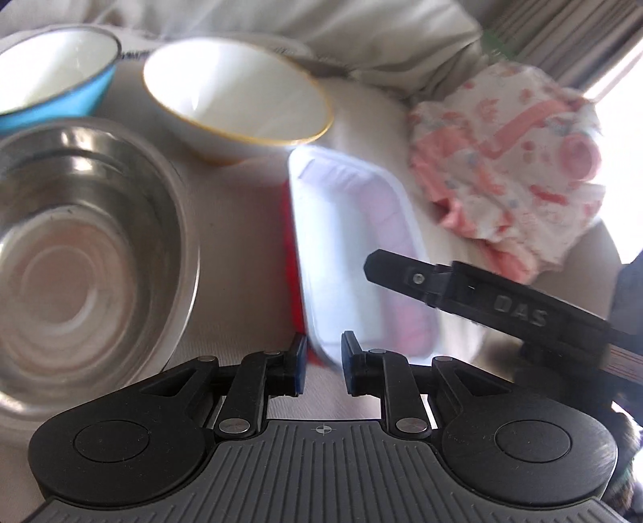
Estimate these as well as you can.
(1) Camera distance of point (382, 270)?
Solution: 5.9 in
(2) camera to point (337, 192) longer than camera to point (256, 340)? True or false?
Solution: true
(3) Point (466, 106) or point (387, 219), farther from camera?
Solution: point (466, 106)
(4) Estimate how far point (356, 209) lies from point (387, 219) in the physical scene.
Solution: 1.2 in
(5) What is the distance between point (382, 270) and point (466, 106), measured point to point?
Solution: 18.8 in
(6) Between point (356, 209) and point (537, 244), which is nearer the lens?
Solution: point (356, 209)
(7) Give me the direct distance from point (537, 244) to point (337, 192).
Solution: 13.5 in
